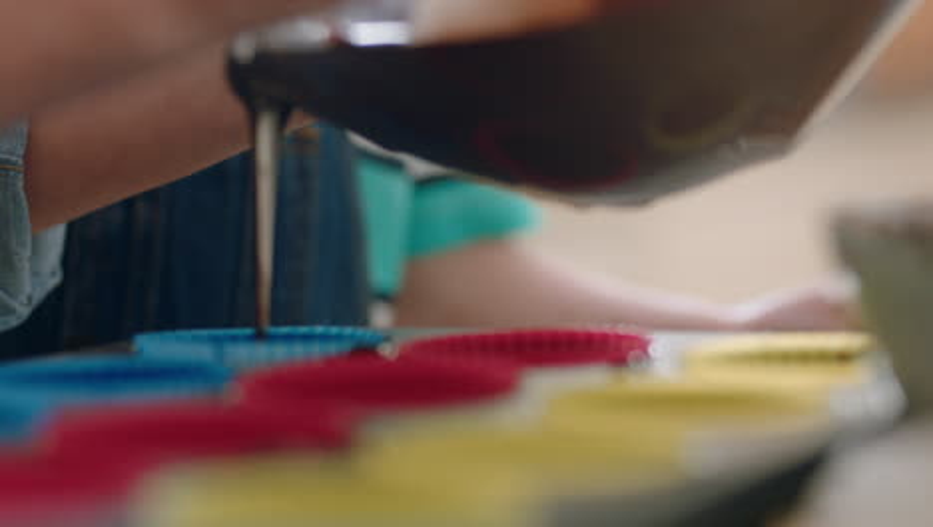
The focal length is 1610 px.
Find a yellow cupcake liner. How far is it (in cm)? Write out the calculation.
Position in the image: (531, 458)
Edges: (359, 458), (678, 462)
Apparent size = √((678 − 359)² + (462 − 458)²) = 319 px
Physical size ≈ 6.8 cm
Distance from the camera = focal length × physical size ÷ apparent size = 1610 × 6.8 ÷ 319 = 34.3 cm
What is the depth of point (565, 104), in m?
0.43
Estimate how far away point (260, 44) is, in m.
0.45
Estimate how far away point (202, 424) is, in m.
0.35
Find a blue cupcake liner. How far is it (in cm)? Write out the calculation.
Position in the image: (254, 348)
Edges: (136, 348), (385, 340)
Apparent size = √((385 − 136)² + (348 − 340)²) = 249 px
Physical size ≈ 7.2 cm
Distance from the camera = focal length × physical size ÷ apparent size = 1610 × 7.2 ÷ 249 = 46.6 cm
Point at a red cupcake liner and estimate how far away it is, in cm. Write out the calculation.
Position in the image: (196, 430)
Edges: (48, 438), (351, 426)
Apparent size = √((351 − 48)² + (438 − 426)²) = 303 px
Physical size ≈ 6.5 cm
Distance from the camera = focal length × physical size ÷ apparent size = 1610 × 6.5 ÷ 303 = 34.5 cm
